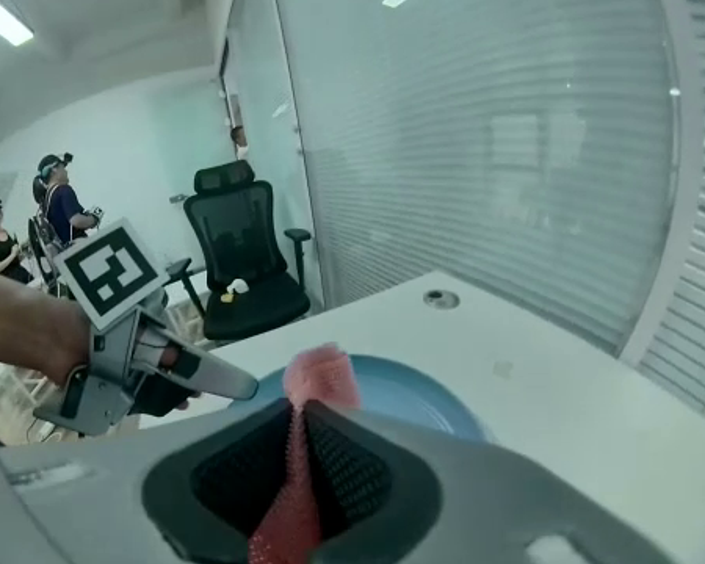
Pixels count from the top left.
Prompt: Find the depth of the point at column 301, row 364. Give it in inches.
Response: 4.6 in

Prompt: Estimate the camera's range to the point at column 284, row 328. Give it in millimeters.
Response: 379 mm

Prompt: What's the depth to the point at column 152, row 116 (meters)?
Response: 1.774 m

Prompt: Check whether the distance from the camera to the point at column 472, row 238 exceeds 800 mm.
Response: no

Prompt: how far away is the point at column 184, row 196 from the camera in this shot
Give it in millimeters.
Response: 2284 mm

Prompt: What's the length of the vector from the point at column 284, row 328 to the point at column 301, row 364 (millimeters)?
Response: 279 mm

